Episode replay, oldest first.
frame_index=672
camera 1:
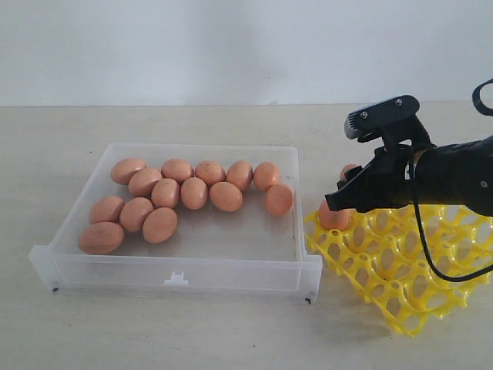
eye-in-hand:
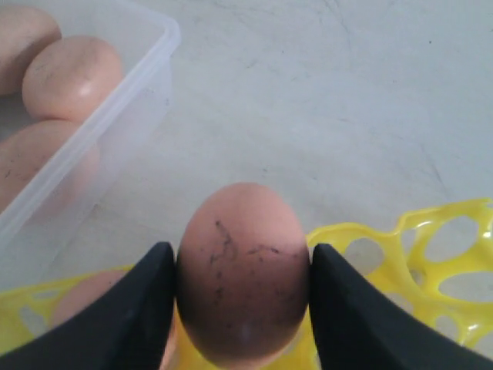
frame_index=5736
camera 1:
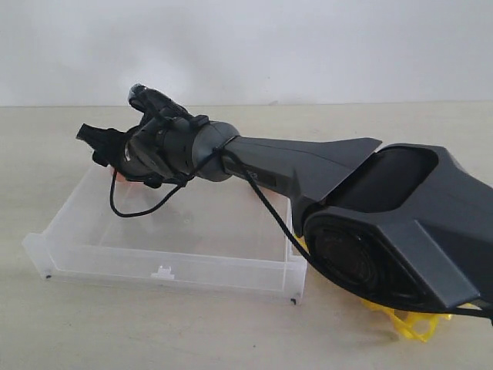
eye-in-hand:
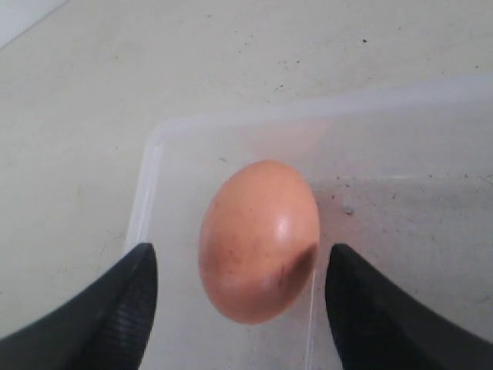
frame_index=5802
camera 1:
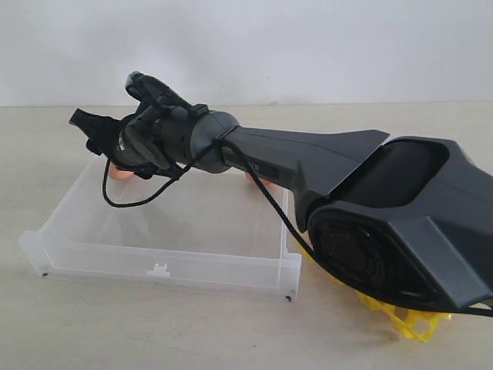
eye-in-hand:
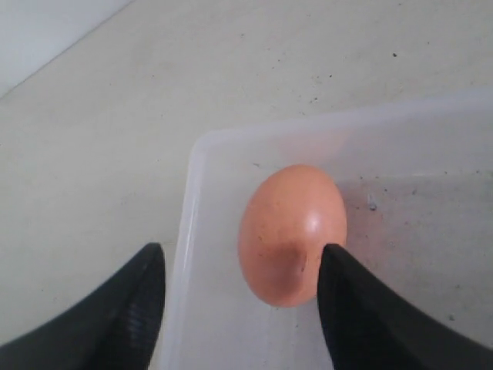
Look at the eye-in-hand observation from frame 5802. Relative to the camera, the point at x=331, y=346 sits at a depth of 106 mm.
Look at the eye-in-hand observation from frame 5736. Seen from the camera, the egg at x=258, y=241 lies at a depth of 120 mm.
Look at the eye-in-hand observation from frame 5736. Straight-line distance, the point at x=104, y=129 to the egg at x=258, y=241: 196 mm.
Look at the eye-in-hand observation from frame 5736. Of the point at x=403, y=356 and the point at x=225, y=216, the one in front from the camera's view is the point at x=403, y=356.
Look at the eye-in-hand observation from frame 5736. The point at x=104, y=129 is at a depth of 276 mm.
